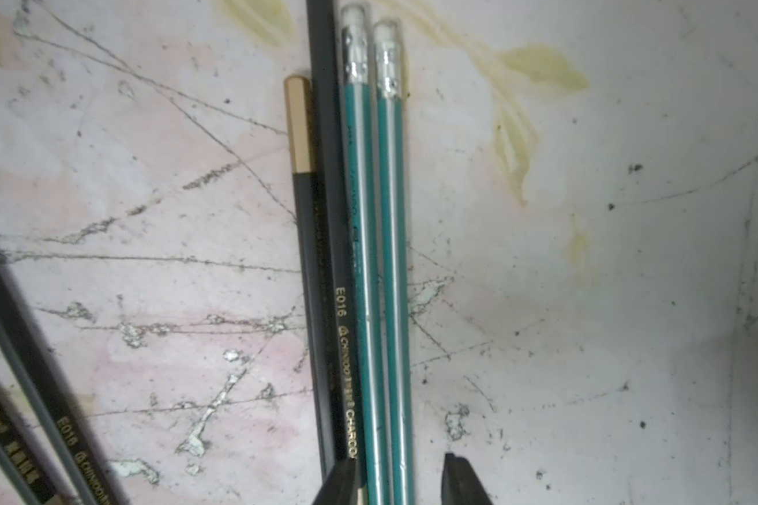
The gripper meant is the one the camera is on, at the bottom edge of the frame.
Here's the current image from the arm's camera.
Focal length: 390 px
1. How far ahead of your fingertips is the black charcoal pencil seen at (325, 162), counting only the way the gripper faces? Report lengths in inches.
~2.0 inches.
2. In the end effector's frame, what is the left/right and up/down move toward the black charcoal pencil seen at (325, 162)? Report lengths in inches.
0.8 inches to the left / 2.4 inches up.
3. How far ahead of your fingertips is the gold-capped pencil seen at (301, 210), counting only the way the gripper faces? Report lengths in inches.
~1.8 inches.
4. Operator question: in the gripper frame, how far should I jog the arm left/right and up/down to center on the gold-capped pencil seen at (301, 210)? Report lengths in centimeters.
2.9 centimeters to the left / 4.9 centimeters up.
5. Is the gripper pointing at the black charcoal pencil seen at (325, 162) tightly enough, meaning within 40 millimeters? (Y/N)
N.
